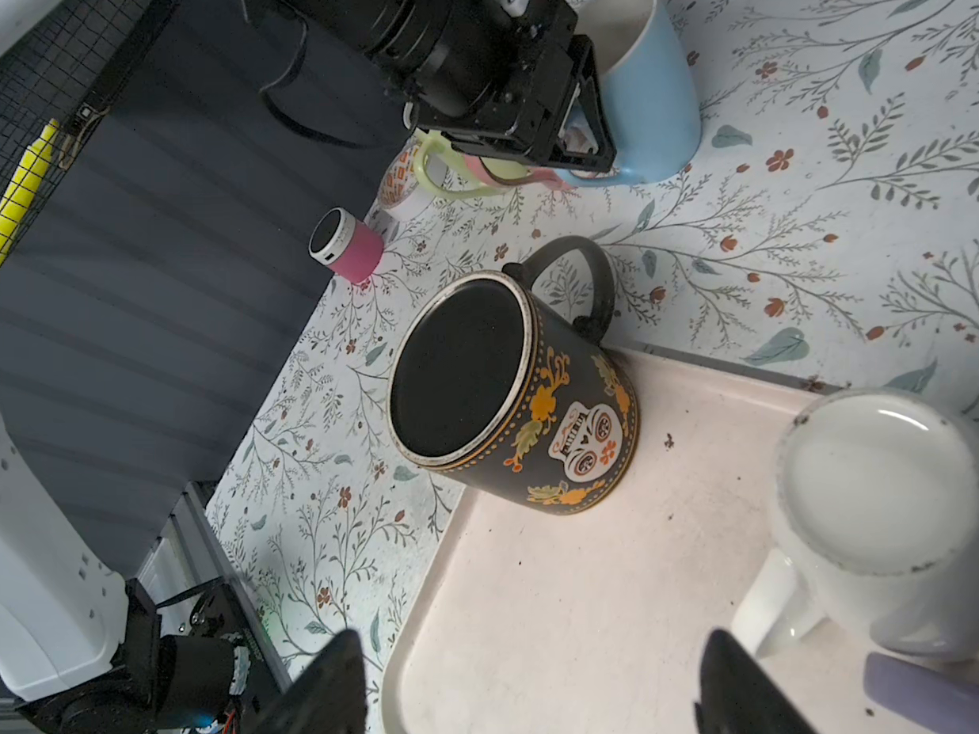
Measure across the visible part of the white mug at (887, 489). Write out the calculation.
Real span: about 7.3 cm
Edge pixels: (883, 647), (891, 390)
Span in the image = sqrt((891 - 883)^2 + (647 - 390)^2) = 257 px
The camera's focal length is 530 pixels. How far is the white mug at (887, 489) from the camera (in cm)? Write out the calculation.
Depth = focal length * real span / span in the image = 530 * 7.3 / 257 = 15.1 cm
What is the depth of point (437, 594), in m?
0.366
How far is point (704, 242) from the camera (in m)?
0.353
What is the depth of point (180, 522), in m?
0.662
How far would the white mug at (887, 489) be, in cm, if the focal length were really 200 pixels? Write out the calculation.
Depth = focal length * real span / span in the image = 200 * 7.3 / 257 = 5.7 cm
